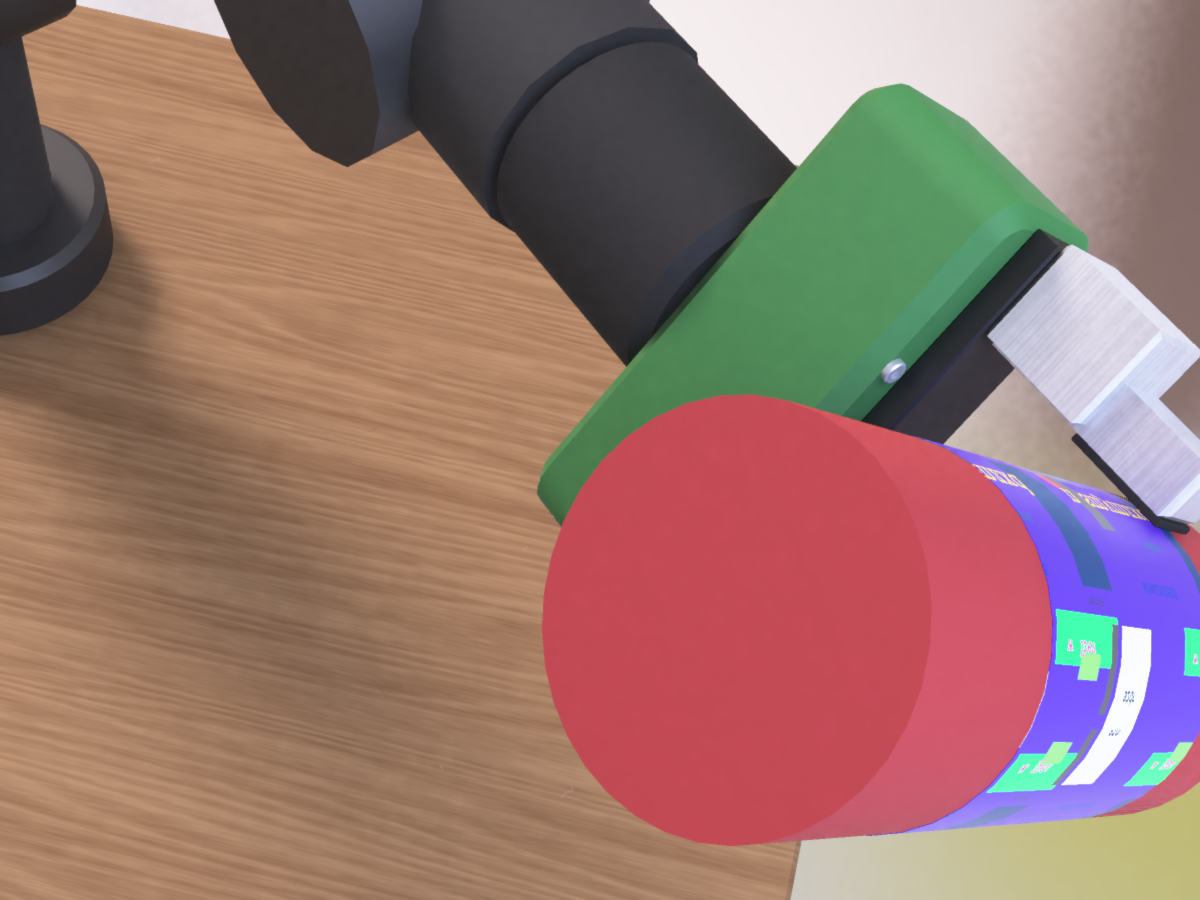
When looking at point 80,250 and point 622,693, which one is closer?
point 622,693

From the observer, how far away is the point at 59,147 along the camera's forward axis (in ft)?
2.790

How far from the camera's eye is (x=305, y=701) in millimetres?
751

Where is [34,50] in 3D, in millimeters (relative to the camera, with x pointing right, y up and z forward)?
(-257, 181, 929)

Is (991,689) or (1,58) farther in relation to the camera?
(1,58)

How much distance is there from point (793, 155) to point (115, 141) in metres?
1.157

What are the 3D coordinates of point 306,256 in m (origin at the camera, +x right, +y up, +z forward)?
(-0.125, 0.082, 0.872)

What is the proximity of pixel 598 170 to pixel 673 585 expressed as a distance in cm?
14.7

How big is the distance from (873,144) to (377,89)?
0.384ft

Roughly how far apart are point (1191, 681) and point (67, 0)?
534mm

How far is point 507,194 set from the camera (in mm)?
424

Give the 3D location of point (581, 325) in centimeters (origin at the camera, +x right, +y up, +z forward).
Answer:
(-0.8, 5.2, 86.1)

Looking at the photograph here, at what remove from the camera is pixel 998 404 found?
182.0cm

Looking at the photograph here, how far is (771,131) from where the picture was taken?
6.538ft

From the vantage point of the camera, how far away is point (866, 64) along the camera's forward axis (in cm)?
205.6

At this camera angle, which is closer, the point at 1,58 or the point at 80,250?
the point at 1,58

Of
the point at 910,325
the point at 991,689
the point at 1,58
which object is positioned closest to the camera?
the point at 991,689

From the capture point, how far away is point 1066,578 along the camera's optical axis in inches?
11.70

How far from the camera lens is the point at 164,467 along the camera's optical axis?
80.5 centimetres

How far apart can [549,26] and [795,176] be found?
0.068 meters

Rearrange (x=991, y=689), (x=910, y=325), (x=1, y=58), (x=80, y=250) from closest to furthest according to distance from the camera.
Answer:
(x=991, y=689), (x=910, y=325), (x=1, y=58), (x=80, y=250)

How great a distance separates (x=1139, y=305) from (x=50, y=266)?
21.89 inches

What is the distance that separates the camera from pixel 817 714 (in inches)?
10.37
